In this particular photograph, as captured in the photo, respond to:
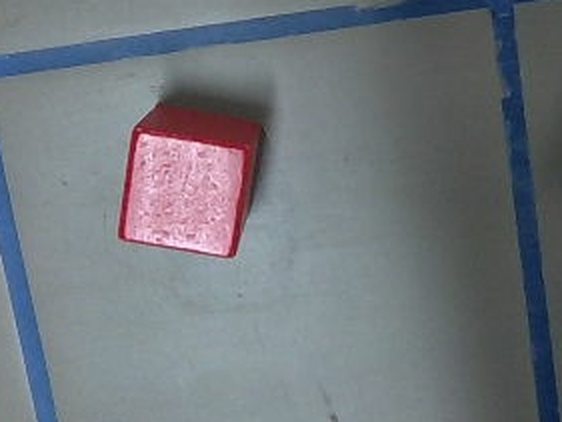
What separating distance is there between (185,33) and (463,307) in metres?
0.182

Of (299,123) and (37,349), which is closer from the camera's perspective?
(299,123)

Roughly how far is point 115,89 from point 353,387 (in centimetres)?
18.2

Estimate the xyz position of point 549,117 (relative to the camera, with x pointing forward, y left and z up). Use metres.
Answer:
(0.414, -0.122, 0.042)

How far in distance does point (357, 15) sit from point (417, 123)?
56mm

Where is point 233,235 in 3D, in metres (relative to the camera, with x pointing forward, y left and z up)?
(0.388, 0.020, -0.010)

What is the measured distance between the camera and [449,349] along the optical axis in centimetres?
44.9

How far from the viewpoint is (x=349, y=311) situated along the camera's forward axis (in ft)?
1.467

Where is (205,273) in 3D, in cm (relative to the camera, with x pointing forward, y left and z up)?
(44.6, 3.6, -2.9)

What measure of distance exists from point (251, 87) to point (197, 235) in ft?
0.248

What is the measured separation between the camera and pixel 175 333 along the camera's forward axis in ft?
1.496

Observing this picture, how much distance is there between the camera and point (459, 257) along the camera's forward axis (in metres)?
0.436

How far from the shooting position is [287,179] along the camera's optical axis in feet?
1.413

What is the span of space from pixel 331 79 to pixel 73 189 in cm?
13.1

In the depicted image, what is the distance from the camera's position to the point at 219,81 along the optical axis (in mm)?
419

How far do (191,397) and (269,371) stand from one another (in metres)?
0.040

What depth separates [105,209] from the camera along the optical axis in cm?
44.0

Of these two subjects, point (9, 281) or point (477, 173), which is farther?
point (9, 281)

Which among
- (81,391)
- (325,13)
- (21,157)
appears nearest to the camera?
(325,13)

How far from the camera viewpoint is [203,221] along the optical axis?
386mm

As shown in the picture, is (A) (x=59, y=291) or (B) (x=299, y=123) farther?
(A) (x=59, y=291)

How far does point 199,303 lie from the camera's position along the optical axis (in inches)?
17.75

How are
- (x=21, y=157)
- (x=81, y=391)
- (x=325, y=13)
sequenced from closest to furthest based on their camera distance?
(x=325, y=13) → (x=21, y=157) → (x=81, y=391)
